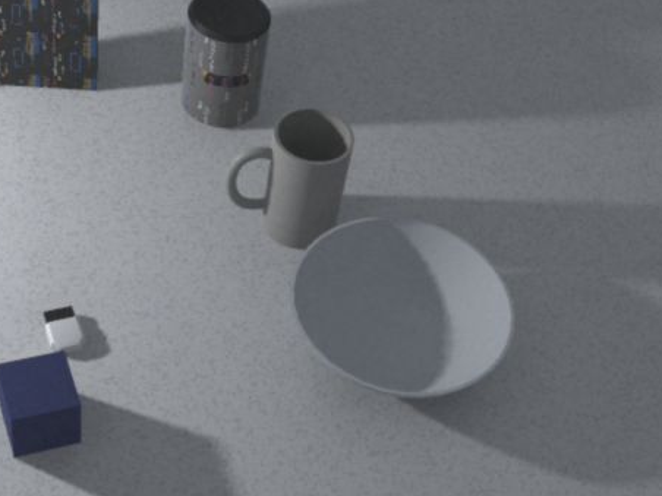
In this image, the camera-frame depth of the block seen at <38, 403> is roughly 951 mm.
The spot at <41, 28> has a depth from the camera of 1182 mm.
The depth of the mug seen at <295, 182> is 1092 mm.
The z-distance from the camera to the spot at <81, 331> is 1047 mm.
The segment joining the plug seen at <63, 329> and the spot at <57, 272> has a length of 69 mm.
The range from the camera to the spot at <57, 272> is 1096 mm.
